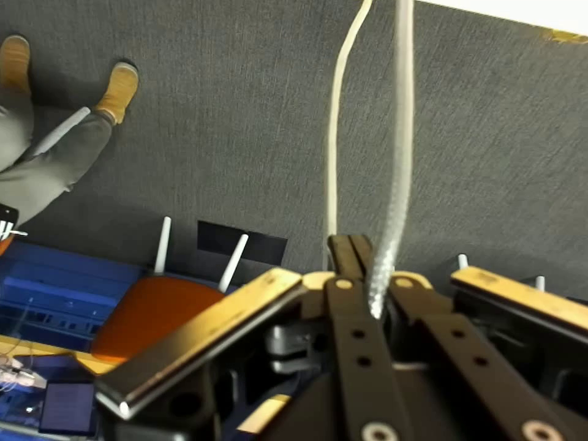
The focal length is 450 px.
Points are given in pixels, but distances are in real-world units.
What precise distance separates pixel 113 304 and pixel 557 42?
2.123m

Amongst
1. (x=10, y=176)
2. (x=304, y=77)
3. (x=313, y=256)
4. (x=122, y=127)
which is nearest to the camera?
(x=10, y=176)

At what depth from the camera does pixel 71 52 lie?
4.866 ft

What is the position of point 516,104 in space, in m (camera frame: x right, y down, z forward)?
(0.685, -0.359, 1.424)

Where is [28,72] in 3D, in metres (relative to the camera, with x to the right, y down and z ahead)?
(-0.939, -0.524, 1.550)

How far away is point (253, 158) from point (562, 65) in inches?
40.54

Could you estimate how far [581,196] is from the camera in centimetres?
165.0

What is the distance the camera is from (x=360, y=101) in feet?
4.903

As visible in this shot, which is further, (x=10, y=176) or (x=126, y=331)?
(x=126, y=331)

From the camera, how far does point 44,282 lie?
2262 mm

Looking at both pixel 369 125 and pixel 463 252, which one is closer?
pixel 369 125

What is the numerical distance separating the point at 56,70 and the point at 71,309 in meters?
1.213

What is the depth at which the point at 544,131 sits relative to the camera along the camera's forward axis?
58.43 inches

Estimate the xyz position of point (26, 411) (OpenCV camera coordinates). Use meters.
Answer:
(-1.179, 0.843, 1.930)

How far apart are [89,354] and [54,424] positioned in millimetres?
406

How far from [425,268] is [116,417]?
6.875ft

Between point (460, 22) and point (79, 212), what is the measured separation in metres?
1.782

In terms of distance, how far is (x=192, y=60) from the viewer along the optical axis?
146.1 cm

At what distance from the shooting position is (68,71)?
1538 mm

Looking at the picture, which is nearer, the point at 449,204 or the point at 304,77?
the point at 304,77

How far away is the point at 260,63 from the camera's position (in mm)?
1442

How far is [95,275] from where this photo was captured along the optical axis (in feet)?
7.661

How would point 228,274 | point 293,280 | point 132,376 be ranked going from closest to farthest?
1. point 132,376
2. point 293,280
3. point 228,274
